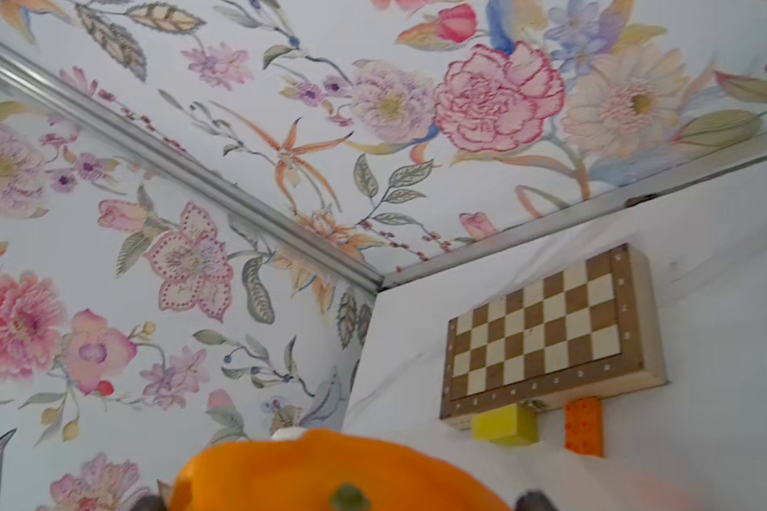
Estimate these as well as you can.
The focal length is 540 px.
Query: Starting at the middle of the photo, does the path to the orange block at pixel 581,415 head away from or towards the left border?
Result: away from
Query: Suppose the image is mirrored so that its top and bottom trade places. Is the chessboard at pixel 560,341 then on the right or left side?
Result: right
